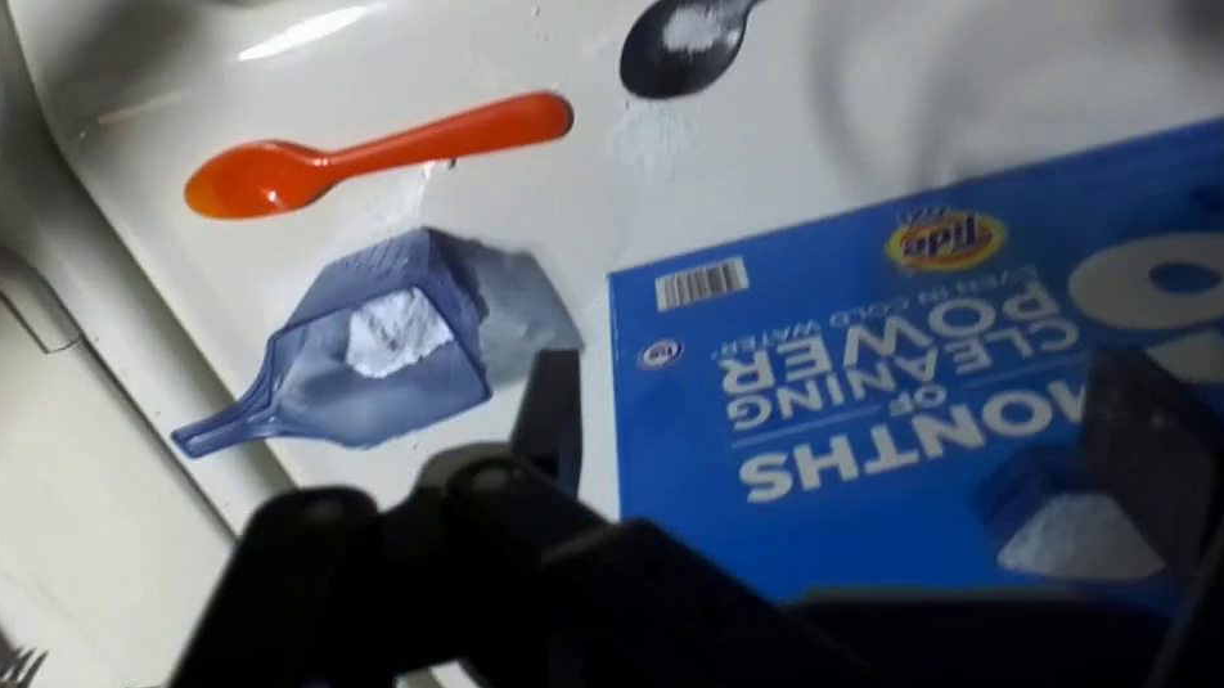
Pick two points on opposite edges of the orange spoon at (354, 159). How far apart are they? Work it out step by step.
Real size ≈ 16.7 cm
Edge pixels: (186, 193), (571, 116)
Size in pixels = √((571 - 186)² + (193 - 116)²) = 393 px
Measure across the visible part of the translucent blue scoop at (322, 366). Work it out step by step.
Real size ≈ 6.5 cm
Edge pixels: (298, 303), (355, 448)
Size in pixels = √((355 - 298)² + (448 - 303)²) = 156 px
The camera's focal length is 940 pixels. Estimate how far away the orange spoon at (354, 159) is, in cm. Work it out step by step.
Depth = focal length × real size / size in pixels = 940 × 16.7 / 393 = 39.9 cm
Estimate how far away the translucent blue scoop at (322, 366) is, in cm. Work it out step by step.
Depth = focal length × real size / size in pixels = 940 × 6.5 / 156 = 39.2 cm
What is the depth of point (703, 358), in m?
0.37
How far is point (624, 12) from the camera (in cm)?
38.1
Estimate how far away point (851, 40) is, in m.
0.39
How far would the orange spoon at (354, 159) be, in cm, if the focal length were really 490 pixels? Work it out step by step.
Depth = focal length × real size / size in pixels = 490 × 16.7 / 393 = 20.8 cm
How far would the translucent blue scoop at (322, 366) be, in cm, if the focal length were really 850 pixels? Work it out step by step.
Depth = focal length × real size / size in pixels = 850 × 6.5 / 156 = 35.4 cm
